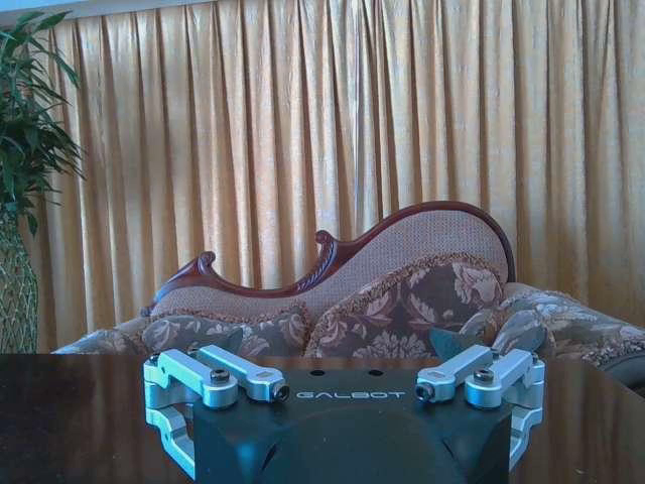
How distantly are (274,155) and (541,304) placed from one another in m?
1.608

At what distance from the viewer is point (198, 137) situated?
2.404m

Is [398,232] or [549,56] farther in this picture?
[549,56]

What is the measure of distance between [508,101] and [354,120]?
849 millimetres

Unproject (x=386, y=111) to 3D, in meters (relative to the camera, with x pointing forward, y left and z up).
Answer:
(2.247, -0.392, 0.763)

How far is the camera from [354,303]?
1.524m

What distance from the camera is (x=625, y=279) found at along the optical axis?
2.112 metres

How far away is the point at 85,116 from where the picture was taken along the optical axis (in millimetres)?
2482

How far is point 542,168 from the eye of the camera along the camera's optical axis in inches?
84.59

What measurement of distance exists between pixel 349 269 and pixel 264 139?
1.034 m

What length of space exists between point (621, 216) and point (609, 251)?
19.9cm

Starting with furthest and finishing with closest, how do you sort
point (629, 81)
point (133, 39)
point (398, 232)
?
point (133, 39), point (629, 81), point (398, 232)

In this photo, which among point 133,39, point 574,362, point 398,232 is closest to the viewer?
point 574,362

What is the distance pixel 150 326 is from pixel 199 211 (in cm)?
99.1

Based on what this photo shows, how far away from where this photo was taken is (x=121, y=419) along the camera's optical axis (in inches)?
17.43

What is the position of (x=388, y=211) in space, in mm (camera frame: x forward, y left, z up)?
(2260, -405, 193)

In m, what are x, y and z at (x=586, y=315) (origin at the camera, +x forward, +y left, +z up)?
(1.064, -0.730, -0.191)

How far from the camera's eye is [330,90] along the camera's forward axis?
7.392 ft

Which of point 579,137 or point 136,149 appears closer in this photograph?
point 579,137

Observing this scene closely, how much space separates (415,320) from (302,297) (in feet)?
1.785

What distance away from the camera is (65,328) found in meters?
2.576

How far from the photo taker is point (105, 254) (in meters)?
2.529

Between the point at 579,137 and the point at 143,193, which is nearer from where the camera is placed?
the point at 579,137
